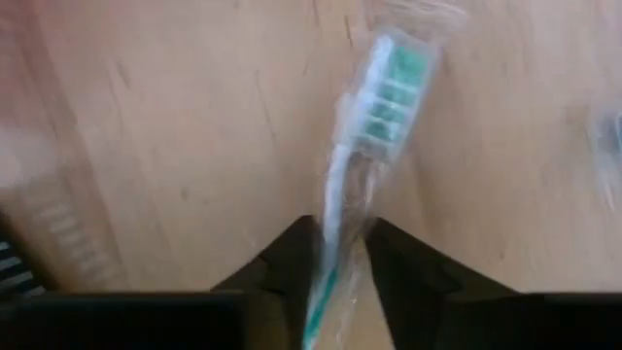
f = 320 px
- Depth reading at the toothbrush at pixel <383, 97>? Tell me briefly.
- Somewhere near 99 mm.
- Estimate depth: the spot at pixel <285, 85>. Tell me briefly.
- Close to 104 mm.
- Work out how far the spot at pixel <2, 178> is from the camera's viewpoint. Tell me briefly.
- 116 mm from the camera.
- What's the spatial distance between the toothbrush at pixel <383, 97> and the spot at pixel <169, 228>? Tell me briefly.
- Looks like 88 mm.
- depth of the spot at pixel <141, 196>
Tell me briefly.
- Around 113 mm.
